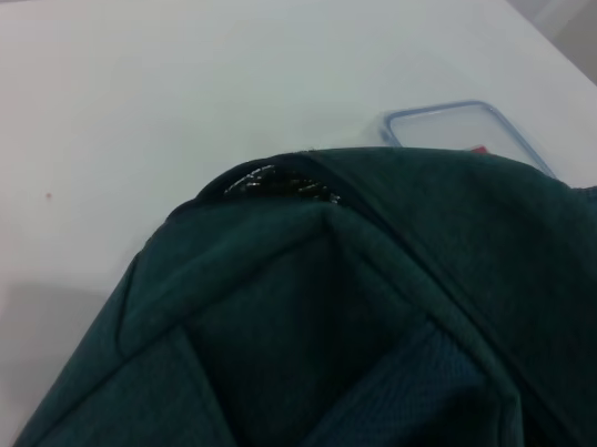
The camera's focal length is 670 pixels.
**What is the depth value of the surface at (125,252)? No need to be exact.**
320 mm.

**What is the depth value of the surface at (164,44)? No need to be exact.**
429 mm.

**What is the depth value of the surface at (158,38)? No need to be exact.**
429 mm.

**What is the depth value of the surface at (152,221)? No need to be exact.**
339 mm.

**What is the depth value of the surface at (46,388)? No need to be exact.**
263 mm.

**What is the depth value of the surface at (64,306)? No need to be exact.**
288 mm.

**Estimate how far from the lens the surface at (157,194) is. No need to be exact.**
351 mm.

